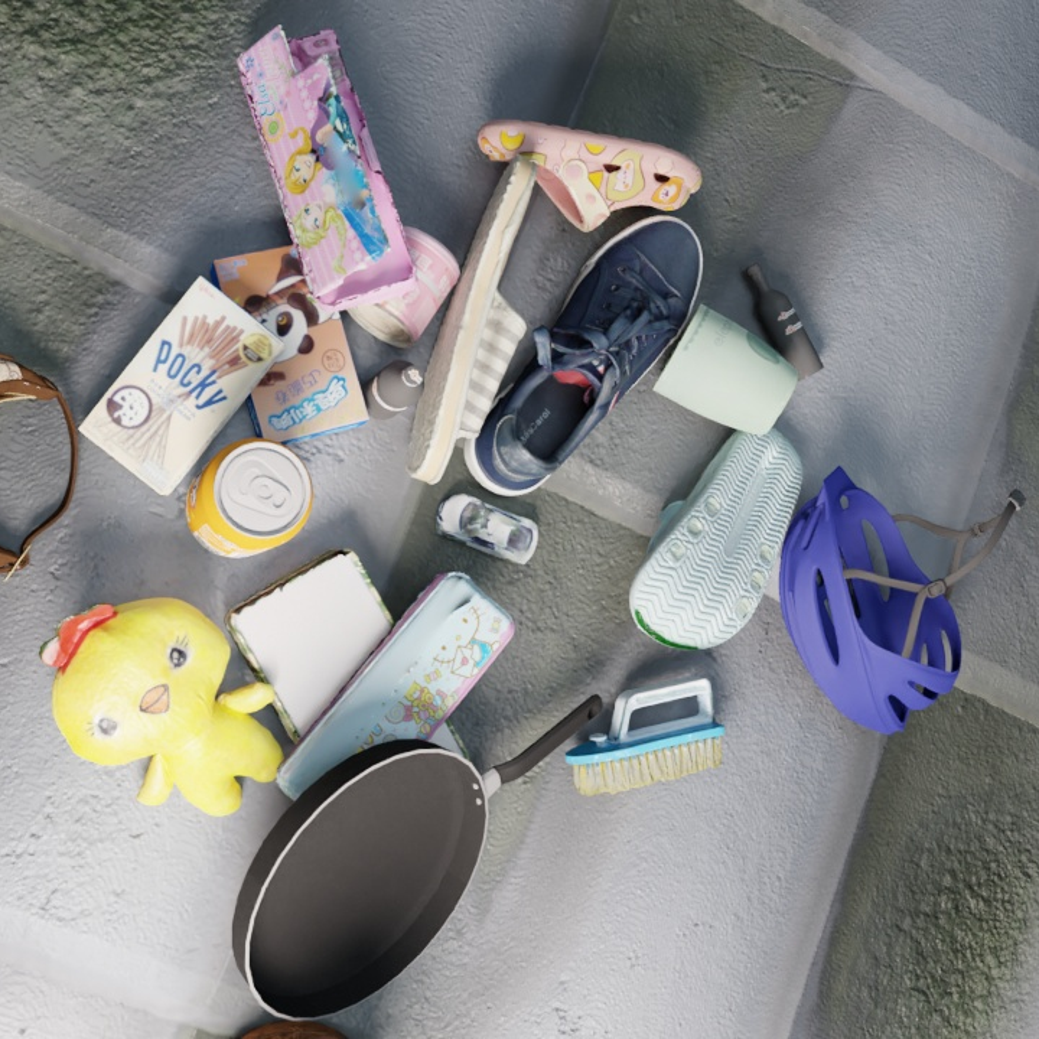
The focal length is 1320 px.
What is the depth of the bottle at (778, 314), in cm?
120.0
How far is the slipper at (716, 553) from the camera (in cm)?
114.2
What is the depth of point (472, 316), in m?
1.032
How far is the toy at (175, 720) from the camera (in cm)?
97.7
